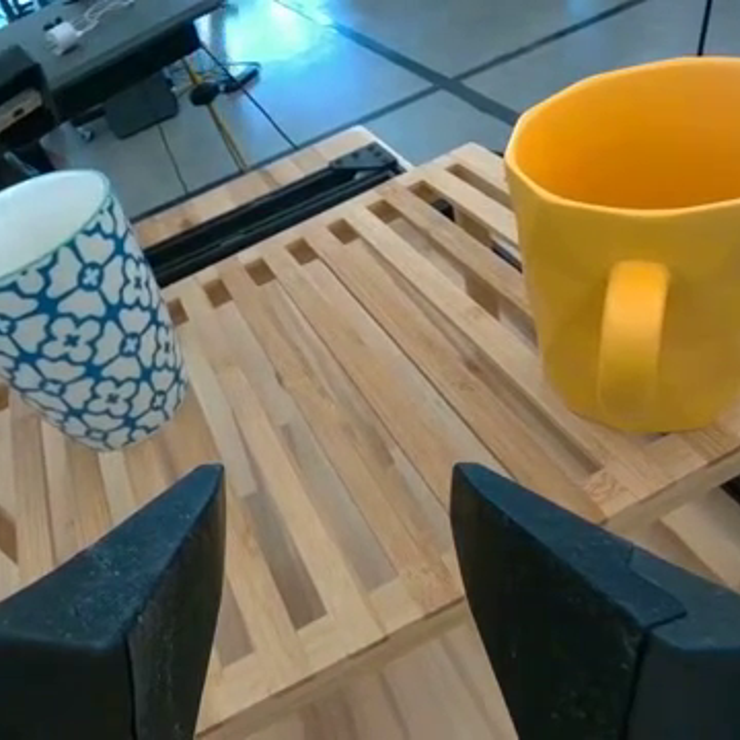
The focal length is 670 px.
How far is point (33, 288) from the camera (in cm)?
23.8
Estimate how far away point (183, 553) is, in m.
0.076
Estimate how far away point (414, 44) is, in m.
3.237
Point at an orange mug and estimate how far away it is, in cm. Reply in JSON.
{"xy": [679, 227], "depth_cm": 16.6}
